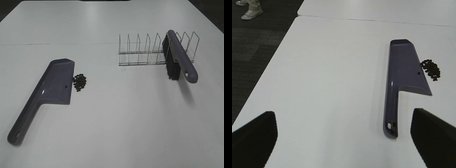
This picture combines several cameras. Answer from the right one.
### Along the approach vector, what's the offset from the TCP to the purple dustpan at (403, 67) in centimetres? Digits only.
39.3

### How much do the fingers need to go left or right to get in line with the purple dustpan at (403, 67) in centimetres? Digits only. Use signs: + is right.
18.6

